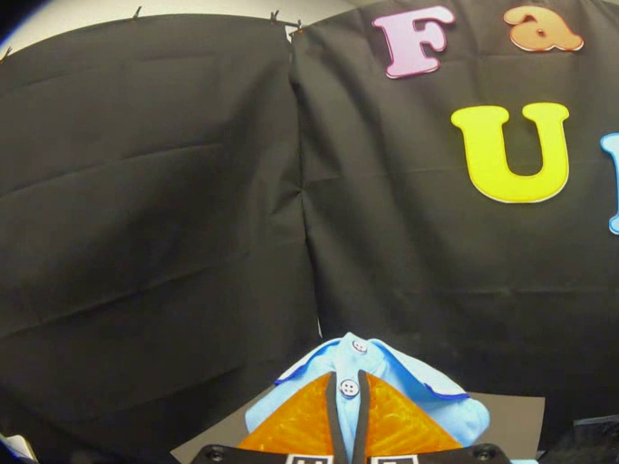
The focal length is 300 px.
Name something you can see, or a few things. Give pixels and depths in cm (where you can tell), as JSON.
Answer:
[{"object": "cloth wall", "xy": [129, 218], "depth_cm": 63.3}, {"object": "light blue shirt", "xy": [401, 372]}]

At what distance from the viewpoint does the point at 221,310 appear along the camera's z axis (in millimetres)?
773

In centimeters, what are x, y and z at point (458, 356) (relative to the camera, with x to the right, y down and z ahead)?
(44.3, 43.3, 74.5)

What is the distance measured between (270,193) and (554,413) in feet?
4.051

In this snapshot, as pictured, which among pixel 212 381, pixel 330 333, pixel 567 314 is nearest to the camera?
pixel 567 314

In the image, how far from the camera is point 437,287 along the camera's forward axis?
77.6cm

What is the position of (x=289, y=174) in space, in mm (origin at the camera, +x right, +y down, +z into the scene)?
(-64, -201, 891)

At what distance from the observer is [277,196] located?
0.872 m

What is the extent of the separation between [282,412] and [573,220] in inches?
31.91

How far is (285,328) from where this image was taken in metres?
0.869

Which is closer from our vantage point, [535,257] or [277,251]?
[535,257]

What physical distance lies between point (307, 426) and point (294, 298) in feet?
2.709

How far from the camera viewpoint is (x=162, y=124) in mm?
681

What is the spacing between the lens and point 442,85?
0.703 metres

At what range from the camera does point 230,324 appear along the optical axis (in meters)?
0.785

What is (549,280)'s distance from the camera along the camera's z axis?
1.903 feet

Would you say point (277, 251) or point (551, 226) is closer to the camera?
point (551, 226)

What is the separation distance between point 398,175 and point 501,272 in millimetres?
424
